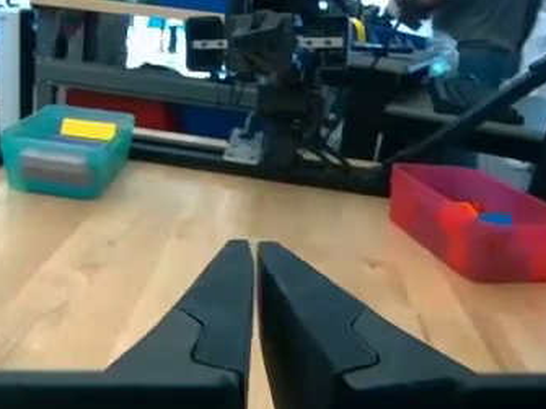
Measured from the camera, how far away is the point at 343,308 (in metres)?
0.078

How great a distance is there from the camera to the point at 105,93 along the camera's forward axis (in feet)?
8.029

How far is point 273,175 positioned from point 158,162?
0.167 metres

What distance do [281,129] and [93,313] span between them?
1.405ft

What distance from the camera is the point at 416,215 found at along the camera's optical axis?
0.638 m

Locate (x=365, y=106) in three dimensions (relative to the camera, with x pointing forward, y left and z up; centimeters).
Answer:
(111.6, -18.8, 20.3)

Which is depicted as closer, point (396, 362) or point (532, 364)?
point (396, 362)

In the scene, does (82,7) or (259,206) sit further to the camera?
(82,7)

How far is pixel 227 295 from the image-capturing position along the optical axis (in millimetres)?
80

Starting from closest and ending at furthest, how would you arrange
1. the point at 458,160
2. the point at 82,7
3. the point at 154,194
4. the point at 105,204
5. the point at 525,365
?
the point at 525,365, the point at 105,204, the point at 154,194, the point at 458,160, the point at 82,7

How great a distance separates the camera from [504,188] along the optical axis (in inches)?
26.67

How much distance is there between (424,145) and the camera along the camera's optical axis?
0.756 metres

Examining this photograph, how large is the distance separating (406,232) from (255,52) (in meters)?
0.285

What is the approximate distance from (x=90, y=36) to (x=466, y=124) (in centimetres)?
225.7

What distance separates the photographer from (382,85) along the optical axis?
1.103 metres

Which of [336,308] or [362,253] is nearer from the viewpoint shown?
[336,308]

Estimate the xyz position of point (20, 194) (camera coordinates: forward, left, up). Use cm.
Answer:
(57.9, 29.2, 1.1)

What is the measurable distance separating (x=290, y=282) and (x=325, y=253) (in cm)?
48.7

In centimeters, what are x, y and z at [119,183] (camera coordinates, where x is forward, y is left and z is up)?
(66.2, 19.8, 2.7)

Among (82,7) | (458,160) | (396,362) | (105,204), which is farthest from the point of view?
(82,7)

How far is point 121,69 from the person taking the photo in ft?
7.771

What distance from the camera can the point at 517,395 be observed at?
38 mm

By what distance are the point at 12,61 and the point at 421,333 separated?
8.485 feet
